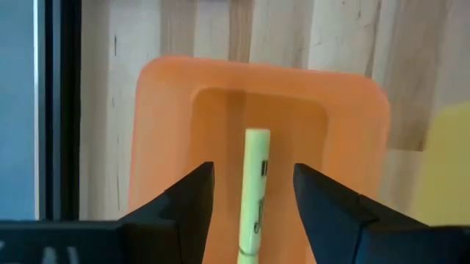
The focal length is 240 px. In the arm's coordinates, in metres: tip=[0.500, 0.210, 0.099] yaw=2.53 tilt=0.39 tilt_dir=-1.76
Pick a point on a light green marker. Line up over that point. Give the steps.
Light green marker: at (257, 136)
Spot straight below the gripper: (266, 159)
Error right in the picture ~ -0.004 m
Error up in the picture ~ 0.018 m
Picture right, in the arm's axes = (cos(yaw), sin(yaw)) = (cos(2.53), sin(2.53)) = (-0.819, 0.574)
Picture up, in the arm's axes = (-sin(yaw), cos(yaw)) = (-0.574, -0.819)
Move = error right * picture right + error up * picture up = -0.004 * (-0.819, 0.574) + 0.018 * (-0.574, -0.819) = (-0.007, -0.017) m
Goal = tip + move = (0.500, 0.210) + (-0.007, -0.017) = (0.493, 0.193) m
Length of the move = sqrt((-0.007)**2 + (-0.017)**2) = 0.018 m
Lined up already (within 0.02 m)? 0.018 < 0.02, so yes
